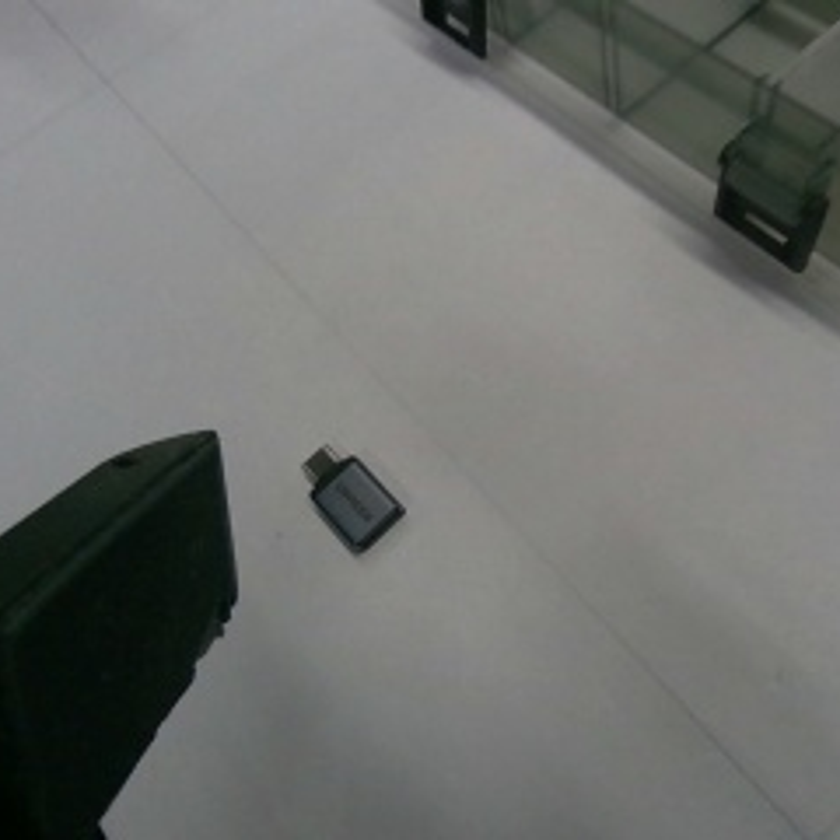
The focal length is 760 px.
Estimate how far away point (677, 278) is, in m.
0.195
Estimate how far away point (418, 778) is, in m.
0.158
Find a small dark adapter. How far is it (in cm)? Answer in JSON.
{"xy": [358, 505], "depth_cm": 17.6}
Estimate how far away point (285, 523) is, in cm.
18.5
